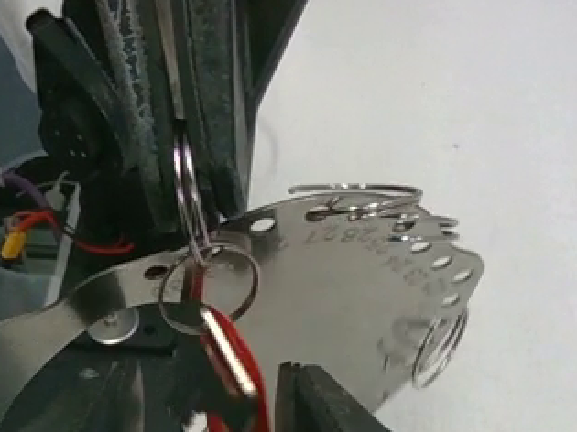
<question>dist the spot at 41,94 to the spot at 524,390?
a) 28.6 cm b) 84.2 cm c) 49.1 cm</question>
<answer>a</answer>
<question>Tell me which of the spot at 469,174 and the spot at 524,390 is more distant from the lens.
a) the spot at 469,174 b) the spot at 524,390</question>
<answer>a</answer>
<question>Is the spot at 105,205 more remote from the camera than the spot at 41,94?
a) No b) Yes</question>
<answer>b</answer>
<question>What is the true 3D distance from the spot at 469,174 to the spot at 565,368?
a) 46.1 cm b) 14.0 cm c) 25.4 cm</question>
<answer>b</answer>
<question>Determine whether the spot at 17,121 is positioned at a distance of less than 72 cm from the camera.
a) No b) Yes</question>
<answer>b</answer>
